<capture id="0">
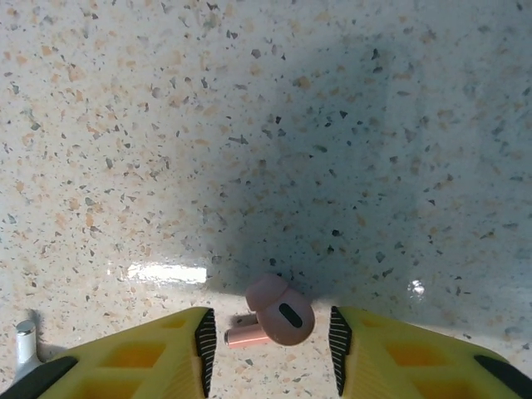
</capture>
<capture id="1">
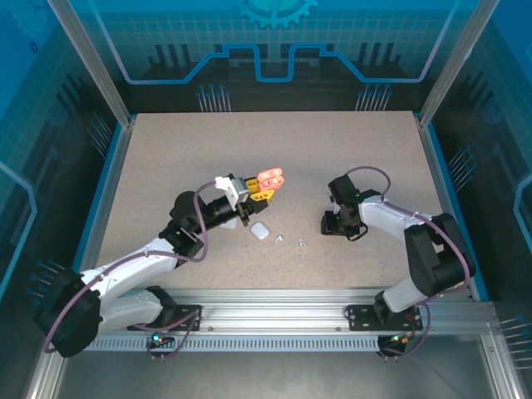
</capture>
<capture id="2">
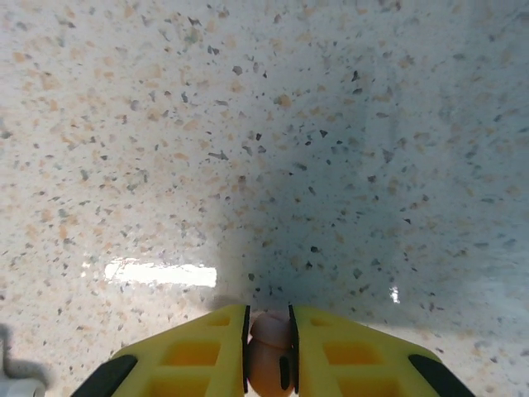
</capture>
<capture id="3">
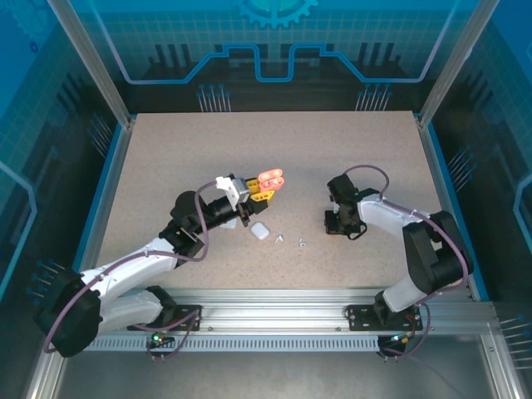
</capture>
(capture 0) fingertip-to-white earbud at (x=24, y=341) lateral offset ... left: 9.4 cm
